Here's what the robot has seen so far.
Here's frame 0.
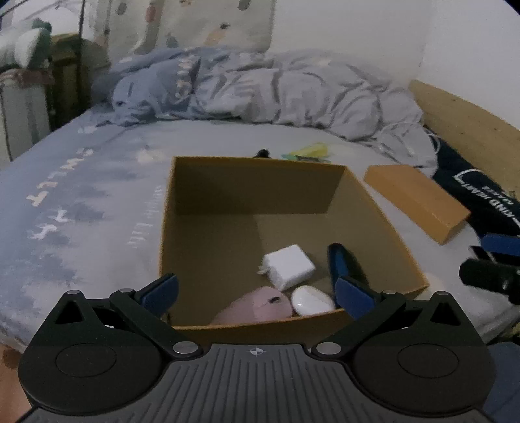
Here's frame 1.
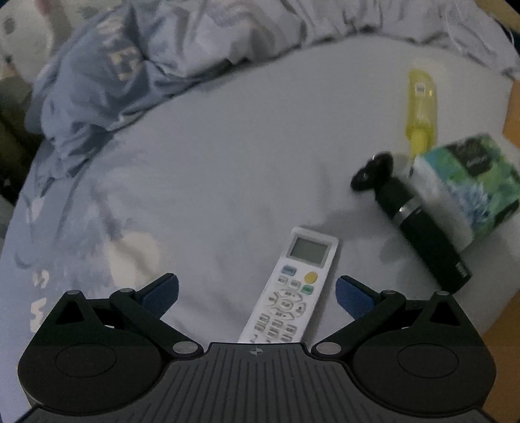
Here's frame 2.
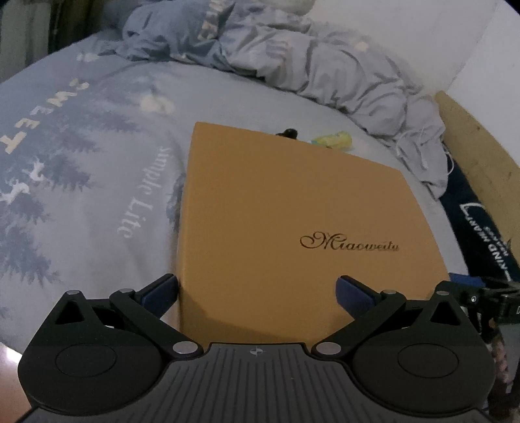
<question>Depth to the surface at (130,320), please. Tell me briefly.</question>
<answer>About 7.0 cm from the camera.</answer>
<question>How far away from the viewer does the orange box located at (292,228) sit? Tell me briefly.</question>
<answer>17.5 cm, roughly.</answer>
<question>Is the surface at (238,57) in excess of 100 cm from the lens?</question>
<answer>no</answer>
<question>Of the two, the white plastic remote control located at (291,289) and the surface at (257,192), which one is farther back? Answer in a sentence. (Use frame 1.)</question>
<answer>I think the surface at (257,192).</answer>
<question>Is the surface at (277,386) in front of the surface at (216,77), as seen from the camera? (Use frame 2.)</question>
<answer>yes</answer>
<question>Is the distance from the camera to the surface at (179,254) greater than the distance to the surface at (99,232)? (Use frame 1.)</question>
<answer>no</answer>
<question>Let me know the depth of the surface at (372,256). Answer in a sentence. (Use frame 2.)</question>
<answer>It's 18.4 cm away.</answer>
